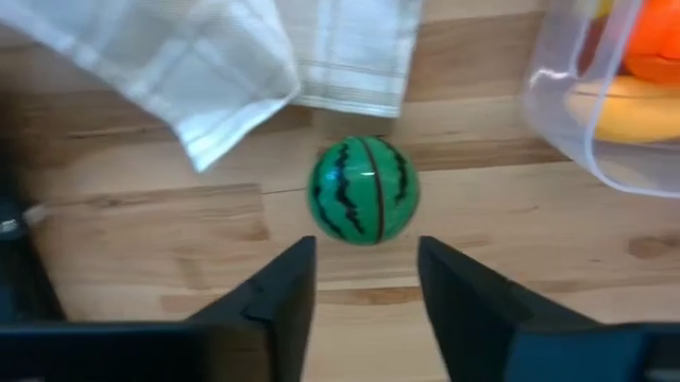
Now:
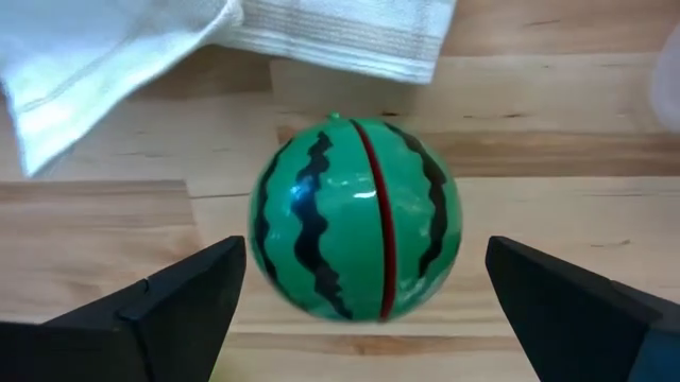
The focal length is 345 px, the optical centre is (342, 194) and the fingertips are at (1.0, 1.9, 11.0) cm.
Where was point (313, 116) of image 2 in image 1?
[336, 139]
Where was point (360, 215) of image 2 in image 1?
[365, 183]
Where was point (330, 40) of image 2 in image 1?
[344, 98]
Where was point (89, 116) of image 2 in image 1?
[228, 142]
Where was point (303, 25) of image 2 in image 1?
[331, 92]
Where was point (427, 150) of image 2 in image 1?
[398, 149]
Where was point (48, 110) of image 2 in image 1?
[204, 141]
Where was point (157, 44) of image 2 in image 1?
[260, 106]
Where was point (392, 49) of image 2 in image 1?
[376, 101]
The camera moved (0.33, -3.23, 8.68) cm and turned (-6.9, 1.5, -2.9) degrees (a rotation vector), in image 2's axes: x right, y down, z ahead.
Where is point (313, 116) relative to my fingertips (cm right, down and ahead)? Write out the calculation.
In image 1: (336, 139)
Lens distortion: small
With the camera's turn undone = (336, 139) rotated by (6.9, -1.5, 2.9) degrees = (331, 95)
Shift in y = 95 − 116 = -21 px
Pixels from centre = 95 − 194 = -99 px
Depth = (focal length × move down − pixels from centre × move ahead) ÷ shift = (345 × (-3.23) − (-99) × 8.68) ÷ (-21) = (-1114.35 − (-859.32)) ÷ (-21) = -255.03 ÷ (-21) = 12.1 cm
Right of the camera = (x − centre x) × depth ÷ focal length = (313 − 342) × 12.1 ÷ 345 = -1.0 cm
Down from the camera = (y − centre y) × depth ÷ focal length = (116 − 194) × 12.1 ÷ 345 = -2.7 cm
Offset = (right, down, depth) − fingertips = (-1.0, -2.7, 12.1) − (1.0, 1.9, 11.0) = (-2.0, -4.6, 1.1) cm
Between the fingers? no
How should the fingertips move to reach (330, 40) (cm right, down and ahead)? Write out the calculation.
In image 1: (344, 98)
Lens distortion: small, but the point shifts too little to triangulate reliably
Estimated depth ≈ 9.8 cm
Right of the camera = (x − centre x) × depth ÷ focal length = (330 − 342) × 9.8 ÷ 345 = -0.3 cm
Down from the camera = (y − centre y) × depth ÷ focal length = (40 − 194) × 9.8 ÷ 345 = -4.4 cm
Offset = (right, down, depth) − fingertips = (-0.3, -4.4, 9.8) − (1.0, 1.9, 11.0) = (-1.3, -6.3, -1.2) cm
Between the fingers? no
